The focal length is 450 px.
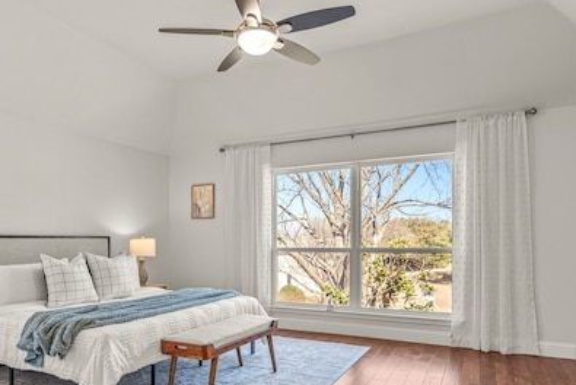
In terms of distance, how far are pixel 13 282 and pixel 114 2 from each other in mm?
2577

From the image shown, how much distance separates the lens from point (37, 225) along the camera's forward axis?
4.57m

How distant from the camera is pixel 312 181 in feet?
19.8

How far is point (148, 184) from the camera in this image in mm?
6270

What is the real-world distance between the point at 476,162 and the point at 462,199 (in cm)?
40

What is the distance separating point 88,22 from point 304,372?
3.69m

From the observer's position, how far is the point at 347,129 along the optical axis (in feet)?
18.6

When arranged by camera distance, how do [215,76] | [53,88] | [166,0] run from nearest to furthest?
[166,0], [53,88], [215,76]

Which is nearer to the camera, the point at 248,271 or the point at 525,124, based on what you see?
the point at 525,124

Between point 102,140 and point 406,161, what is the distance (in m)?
3.70

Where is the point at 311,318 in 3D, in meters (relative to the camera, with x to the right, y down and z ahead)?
(0.28, 1.62, 5.72)

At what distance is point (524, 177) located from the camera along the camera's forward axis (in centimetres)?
491

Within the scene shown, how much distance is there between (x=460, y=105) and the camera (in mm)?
5134

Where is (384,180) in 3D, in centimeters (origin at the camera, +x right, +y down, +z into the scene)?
(113, -13, 566)

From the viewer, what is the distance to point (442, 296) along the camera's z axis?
5289 mm

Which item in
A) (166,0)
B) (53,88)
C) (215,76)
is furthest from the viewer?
(215,76)

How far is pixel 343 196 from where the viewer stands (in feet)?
19.2

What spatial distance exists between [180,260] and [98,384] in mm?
3935

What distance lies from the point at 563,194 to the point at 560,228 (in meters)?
0.33

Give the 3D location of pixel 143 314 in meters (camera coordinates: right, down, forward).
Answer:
(-1.09, 0.92, 3.24)

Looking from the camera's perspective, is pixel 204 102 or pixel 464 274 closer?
pixel 464 274

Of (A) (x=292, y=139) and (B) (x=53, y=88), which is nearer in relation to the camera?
(B) (x=53, y=88)

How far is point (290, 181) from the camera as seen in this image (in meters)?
6.16
